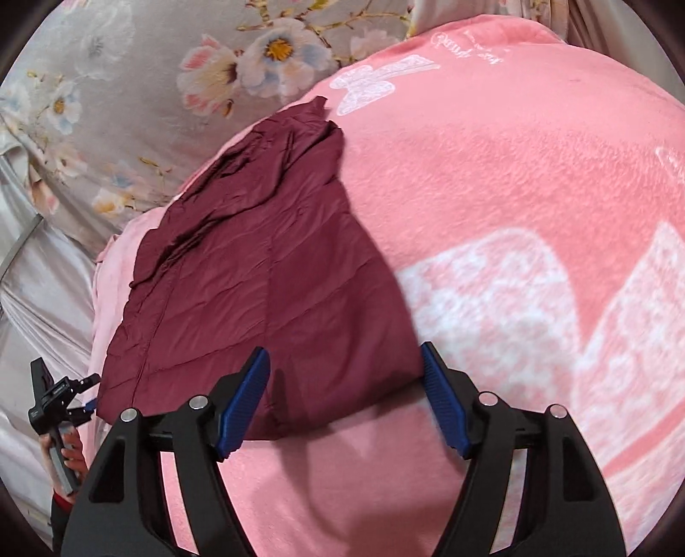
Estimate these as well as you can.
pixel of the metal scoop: not in this picture
nearest pick (pixel (218,112), pixel (436,423)): pixel (436,423)
the pink blanket at (513,193) depth from viewpoint: 5.3 inches
